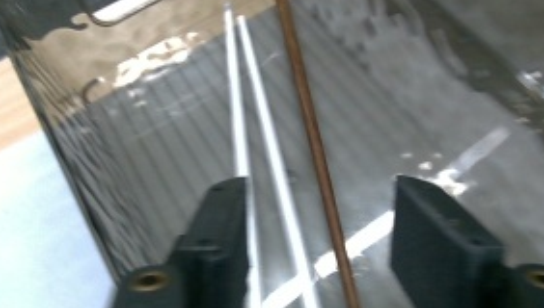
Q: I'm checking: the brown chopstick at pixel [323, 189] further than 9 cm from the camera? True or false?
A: True.
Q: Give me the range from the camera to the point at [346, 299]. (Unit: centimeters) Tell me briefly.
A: Roughly 18.5 cm.
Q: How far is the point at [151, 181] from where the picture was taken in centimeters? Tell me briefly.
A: The depth is 22.8 cm.
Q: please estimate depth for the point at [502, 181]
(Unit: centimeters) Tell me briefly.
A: Somewhere near 20.4 cm.
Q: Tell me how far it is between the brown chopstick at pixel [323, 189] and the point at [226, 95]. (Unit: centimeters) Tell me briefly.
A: Straight line: 8.3 cm.
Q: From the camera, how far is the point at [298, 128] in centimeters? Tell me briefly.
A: It's 23.2 cm away.
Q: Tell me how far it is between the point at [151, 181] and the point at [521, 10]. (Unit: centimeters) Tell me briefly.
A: About 23.6 cm, straight-line.
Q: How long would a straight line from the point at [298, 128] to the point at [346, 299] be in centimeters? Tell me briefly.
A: Roughly 9.5 cm.
